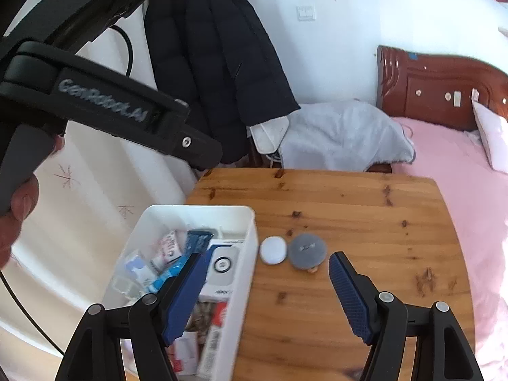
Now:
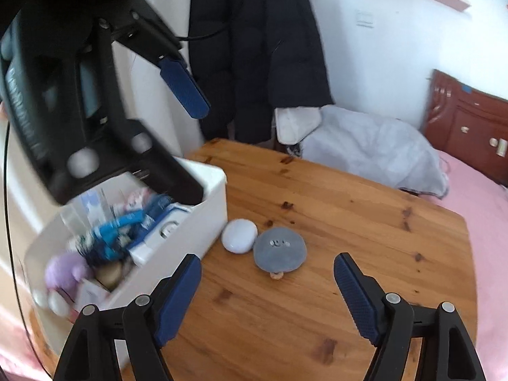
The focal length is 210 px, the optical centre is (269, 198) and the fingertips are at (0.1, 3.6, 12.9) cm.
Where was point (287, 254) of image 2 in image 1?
[315, 252]
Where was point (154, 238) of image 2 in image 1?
[212, 276]
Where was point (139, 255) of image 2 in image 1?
[208, 293]
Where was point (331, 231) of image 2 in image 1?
[335, 224]
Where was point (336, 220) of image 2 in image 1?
[336, 214]
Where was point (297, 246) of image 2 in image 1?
[319, 244]
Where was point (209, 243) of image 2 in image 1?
[253, 263]
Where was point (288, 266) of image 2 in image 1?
[319, 260]
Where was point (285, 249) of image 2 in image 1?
[312, 249]
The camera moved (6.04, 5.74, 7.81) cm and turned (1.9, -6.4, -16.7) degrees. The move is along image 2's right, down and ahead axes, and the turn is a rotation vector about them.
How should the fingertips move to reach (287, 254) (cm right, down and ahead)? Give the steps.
Same point in image 1: (315, 252)
Lens distortion: small
Corrected for the turn = (315, 252) rotated by (-1.9, 6.4, 16.7) degrees = (321, 276)
Disparity in x = 321 - 287 = 34 px
Pixels from centre = 321 - 269 = 52 px
Depth = (focal length · move right - pixels from centre · move ahead) / disparity = (210 · 6.04 - 52 · 7.81) / 34 = (1268.4 - 406.12) / 34 = 862.28 / 34 = 25.4 cm
Right of the camera ≈ 2.2 cm
Down from the camera ≈ 7.0 cm
From the fingertips = (right, down, depth) - fingertips = (2.2, 7.0, 25.4) - (0.1, 3.6, 12.9) = (2.1, 3.4, 12.5) cm
If I closed now, would that point be between the fingertips? no
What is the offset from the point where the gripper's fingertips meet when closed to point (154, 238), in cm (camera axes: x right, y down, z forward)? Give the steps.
Same point in image 1: (212, 276)
Lens distortion: too large to triangulate
Depth by eye ≈ 24.5 cm
Right of the camera ≈ -15.3 cm
Down from the camera ≈ 5.3 cm
From the fingertips = (right, down, depth) - fingertips = (-15.3, 5.3, 24.5) - (0.1, 3.6, 12.9) = (-15.4, 1.7, 11.6) cm
If I closed now, would that point be between the fingertips? no
